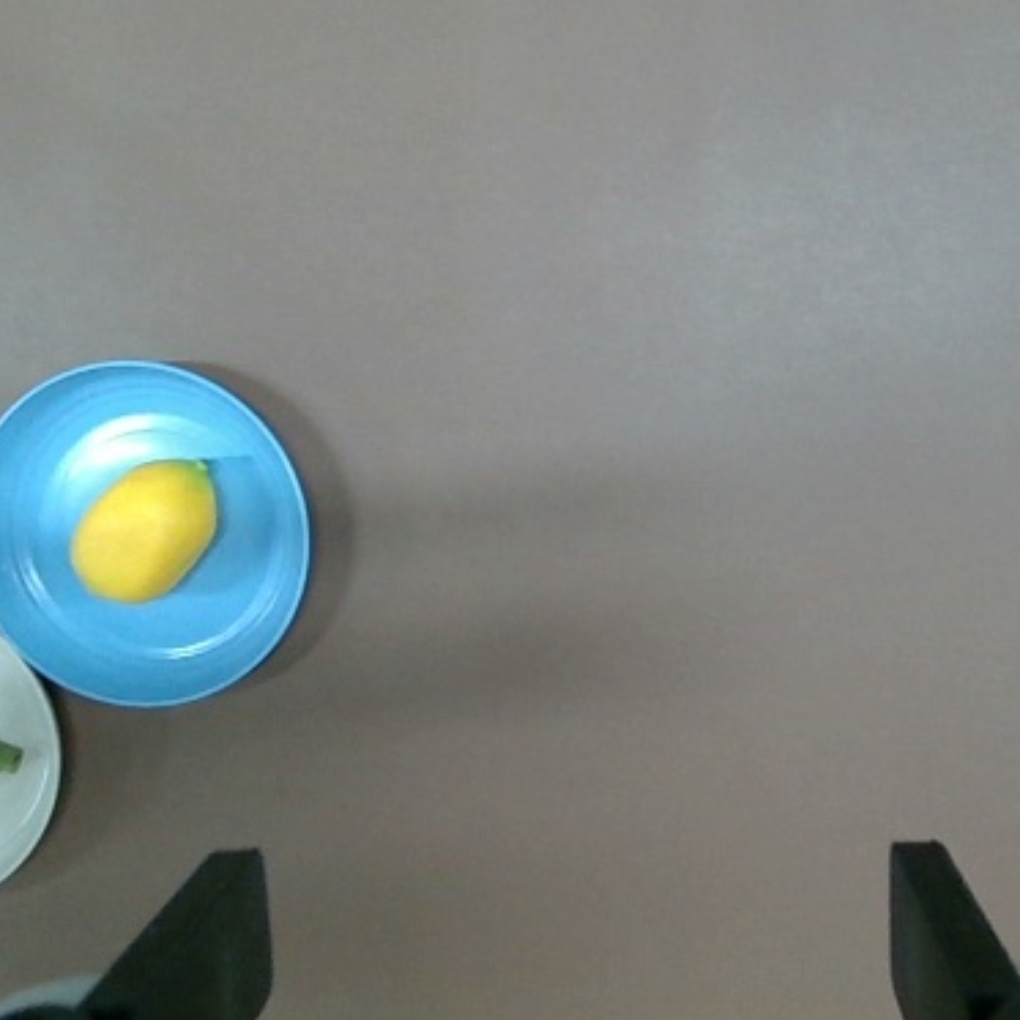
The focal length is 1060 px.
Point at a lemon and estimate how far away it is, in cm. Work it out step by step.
Pixel: (143, 529)
Opposite edges: (86, 586), (209, 478)
Span in the image = sqrt((209 - 86)**2 + (586 - 478)**2) = 164 px
Real span ~ 8.3 cm
Depth = focal length * real span / span in the image = 1060 * 8.3 / 164 = 53.6 cm
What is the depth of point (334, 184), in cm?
58.5
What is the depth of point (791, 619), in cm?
59.6
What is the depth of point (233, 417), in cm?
58.2
